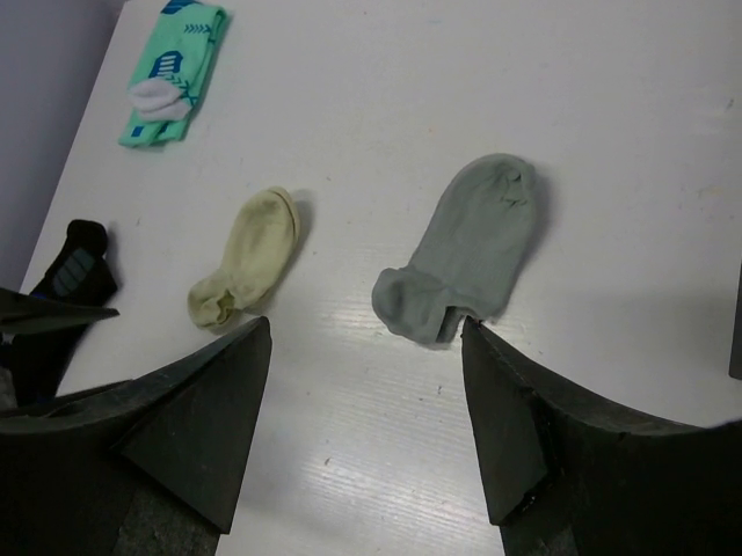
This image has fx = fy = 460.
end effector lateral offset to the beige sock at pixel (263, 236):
left: 0.11 m
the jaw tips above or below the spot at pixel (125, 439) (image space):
above
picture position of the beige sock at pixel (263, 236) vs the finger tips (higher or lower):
higher
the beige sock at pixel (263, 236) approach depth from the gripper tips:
0.23 m
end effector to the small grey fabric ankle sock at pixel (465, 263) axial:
0.15 m
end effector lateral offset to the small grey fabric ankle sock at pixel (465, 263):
right: 0.07 m
